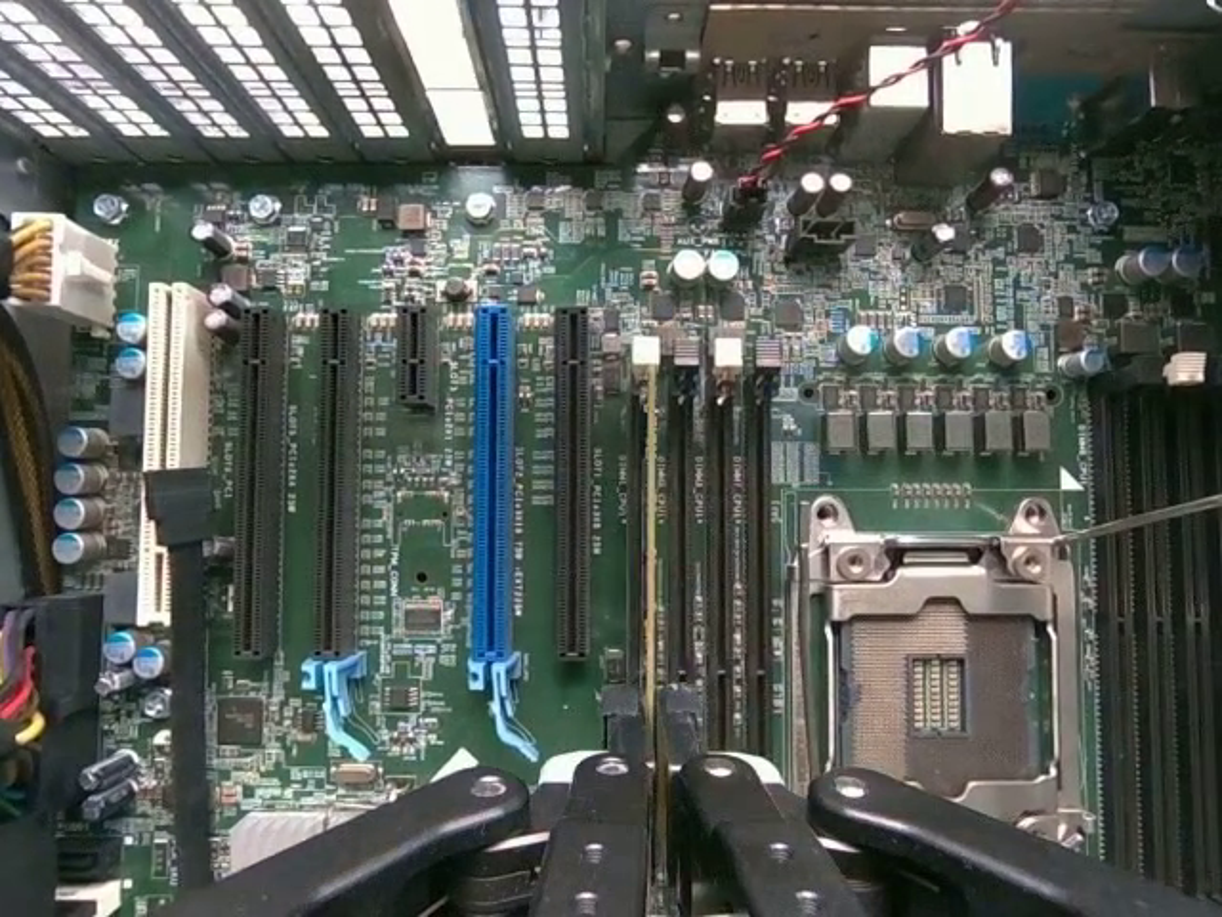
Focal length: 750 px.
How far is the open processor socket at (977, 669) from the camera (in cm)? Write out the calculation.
True size ≈ 6.7 cm
Edge pixels: (827, 679), (1079, 663)
Size in the image = √((1079 - 827)² + (679 - 663)²) = 253 px
Depth = focal length · true size / size in the image = 750 · 6.7 / 253 = 19.9 cm
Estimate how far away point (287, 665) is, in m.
0.20
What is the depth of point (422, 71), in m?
0.17
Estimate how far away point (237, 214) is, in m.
0.20
